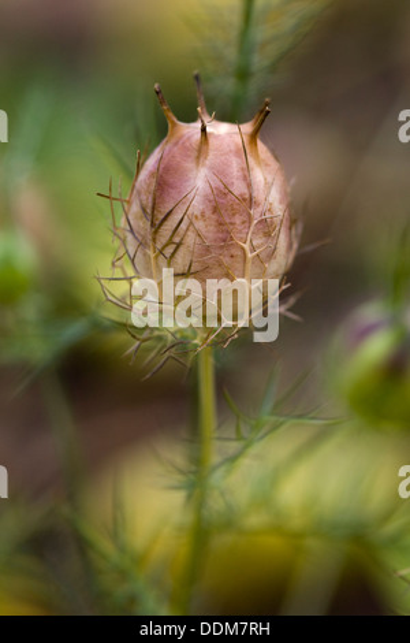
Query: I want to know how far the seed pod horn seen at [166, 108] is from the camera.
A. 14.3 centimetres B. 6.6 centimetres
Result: A
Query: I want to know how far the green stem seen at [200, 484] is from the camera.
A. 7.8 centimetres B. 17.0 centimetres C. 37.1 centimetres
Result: B
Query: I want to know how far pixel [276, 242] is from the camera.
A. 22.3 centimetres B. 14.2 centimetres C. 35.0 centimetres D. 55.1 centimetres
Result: B
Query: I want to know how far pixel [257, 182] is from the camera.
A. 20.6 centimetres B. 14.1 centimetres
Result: B
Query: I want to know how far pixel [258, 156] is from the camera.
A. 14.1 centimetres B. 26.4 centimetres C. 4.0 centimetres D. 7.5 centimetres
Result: A
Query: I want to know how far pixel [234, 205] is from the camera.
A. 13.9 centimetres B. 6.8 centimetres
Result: A
